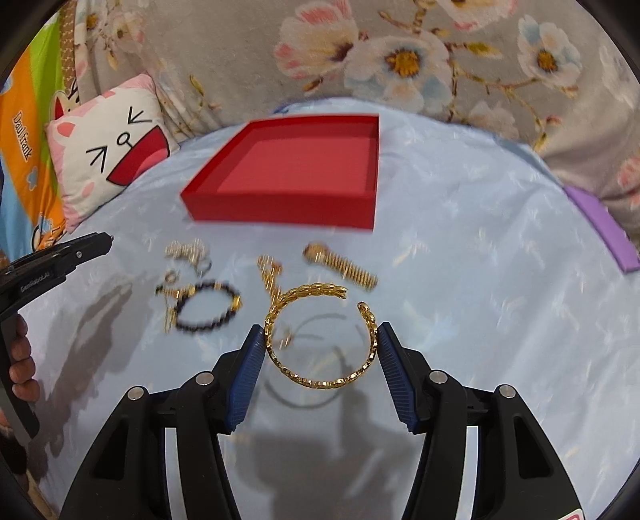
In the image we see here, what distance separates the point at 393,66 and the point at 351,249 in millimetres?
398

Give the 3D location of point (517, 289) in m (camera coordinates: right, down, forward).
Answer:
(0.200, 0.021, 0.195)

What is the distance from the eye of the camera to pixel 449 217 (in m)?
0.27

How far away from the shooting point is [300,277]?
0.23 meters

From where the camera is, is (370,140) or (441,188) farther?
(370,140)

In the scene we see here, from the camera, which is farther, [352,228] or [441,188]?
[441,188]

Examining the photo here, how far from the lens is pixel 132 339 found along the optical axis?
18.8 centimetres

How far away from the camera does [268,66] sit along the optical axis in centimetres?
39.2

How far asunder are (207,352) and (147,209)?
0.33 meters

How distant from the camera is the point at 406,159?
359 millimetres

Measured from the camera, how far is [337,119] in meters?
0.38

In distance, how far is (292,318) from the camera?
20.0cm

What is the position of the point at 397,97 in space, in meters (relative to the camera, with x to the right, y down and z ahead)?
(0.157, -0.353, 0.405)

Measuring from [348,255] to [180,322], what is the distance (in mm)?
175

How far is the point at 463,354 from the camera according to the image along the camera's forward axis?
0.16 meters

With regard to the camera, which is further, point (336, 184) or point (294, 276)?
point (336, 184)

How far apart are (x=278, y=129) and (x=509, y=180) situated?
0.43 m

